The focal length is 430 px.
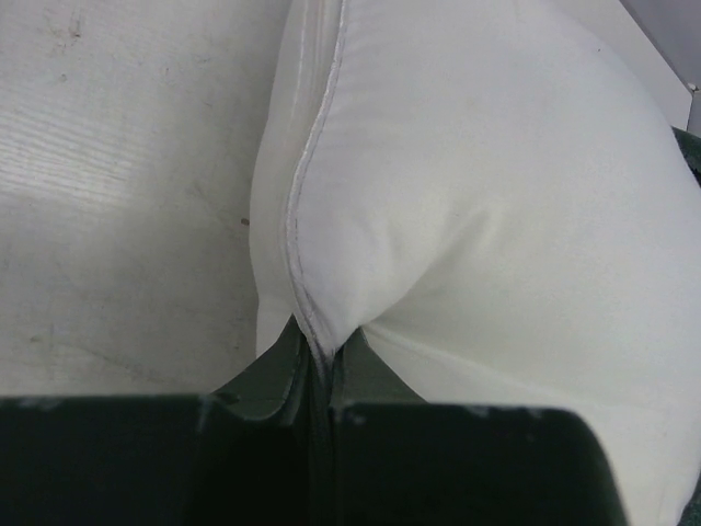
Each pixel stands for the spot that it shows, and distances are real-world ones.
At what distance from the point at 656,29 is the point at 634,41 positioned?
65mm

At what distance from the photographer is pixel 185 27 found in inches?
8.91

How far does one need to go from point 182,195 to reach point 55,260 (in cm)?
6.9

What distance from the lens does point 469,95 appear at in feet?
0.71

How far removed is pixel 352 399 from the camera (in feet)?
0.24

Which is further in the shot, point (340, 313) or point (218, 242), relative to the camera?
point (218, 242)

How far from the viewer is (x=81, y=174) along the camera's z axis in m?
0.21

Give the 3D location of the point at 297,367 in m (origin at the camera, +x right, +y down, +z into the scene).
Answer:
(-0.011, 0.022, 0.092)

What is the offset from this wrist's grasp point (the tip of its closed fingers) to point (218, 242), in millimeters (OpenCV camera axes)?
(-71, -30, 102)

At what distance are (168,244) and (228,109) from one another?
0.276 ft

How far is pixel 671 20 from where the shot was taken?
55.9 cm

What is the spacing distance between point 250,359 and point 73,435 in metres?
0.25

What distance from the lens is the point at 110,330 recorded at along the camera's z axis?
0.22 meters

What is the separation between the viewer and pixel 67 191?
20.4 centimetres

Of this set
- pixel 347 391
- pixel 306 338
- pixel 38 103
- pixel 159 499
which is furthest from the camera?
pixel 38 103

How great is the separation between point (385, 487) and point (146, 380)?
24.1 centimetres

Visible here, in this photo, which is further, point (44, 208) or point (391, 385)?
point (44, 208)

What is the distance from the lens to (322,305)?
11.9 centimetres

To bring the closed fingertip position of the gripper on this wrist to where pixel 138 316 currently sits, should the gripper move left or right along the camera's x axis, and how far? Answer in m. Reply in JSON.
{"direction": "left", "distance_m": 0.108}

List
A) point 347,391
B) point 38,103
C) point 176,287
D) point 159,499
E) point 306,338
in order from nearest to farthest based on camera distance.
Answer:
1. point 159,499
2. point 347,391
3. point 306,338
4. point 38,103
5. point 176,287

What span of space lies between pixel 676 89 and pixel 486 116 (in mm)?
632

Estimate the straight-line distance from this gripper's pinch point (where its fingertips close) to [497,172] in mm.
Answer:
129

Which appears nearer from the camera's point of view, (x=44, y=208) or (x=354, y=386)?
(x=354, y=386)

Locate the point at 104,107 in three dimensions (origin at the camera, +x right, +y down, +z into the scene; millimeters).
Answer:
(-119, -76, 209)

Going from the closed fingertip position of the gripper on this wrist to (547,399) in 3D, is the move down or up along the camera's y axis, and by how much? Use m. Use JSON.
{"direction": "down", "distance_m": 0.070}

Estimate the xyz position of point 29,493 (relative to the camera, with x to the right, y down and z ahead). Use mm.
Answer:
(-22, 16, 29)

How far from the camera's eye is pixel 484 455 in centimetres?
3.1
